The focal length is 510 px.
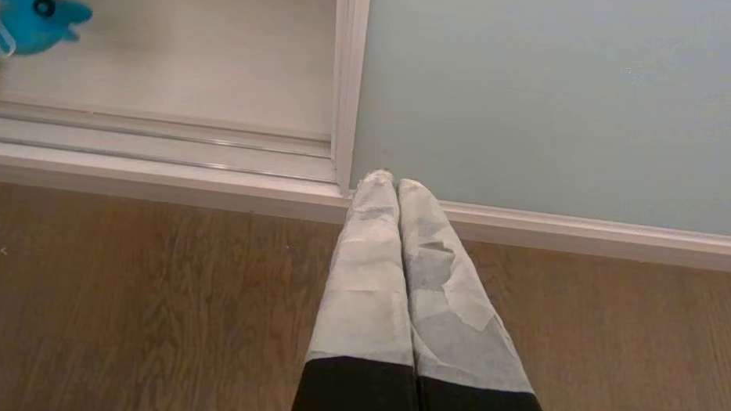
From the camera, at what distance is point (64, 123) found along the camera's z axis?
724mm

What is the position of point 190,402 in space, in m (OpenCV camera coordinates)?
(-0.226, 0.253, 0.637)

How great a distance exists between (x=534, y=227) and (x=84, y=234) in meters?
0.651

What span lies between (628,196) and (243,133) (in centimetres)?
53.1

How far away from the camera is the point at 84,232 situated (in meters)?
0.722

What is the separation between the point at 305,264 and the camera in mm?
735

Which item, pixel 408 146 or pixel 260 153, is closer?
pixel 408 146

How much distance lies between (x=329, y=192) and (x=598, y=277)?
1.397 ft

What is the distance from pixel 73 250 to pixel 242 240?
23.9cm

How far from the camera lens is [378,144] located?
59.9 cm

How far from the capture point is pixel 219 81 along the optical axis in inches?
30.40

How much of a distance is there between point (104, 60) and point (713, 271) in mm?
997

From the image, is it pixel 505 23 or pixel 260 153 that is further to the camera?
pixel 260 153

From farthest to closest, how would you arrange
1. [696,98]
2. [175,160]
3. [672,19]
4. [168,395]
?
1. [175,160]
2. [168,395]
3. [696,98]
4. [672,19]

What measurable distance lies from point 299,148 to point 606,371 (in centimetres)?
54.1

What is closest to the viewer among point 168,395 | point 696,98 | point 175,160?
point 696,98

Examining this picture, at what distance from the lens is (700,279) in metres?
0.801

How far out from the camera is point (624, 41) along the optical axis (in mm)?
447

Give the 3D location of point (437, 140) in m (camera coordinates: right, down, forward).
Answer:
(0.080, -0.074, 0.585)

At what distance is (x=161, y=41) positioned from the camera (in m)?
0.793

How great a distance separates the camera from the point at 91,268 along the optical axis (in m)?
0.700

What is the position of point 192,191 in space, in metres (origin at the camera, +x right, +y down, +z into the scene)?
(-0.256, -0.021, 0.736)

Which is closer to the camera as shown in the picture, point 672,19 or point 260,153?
point 672,19
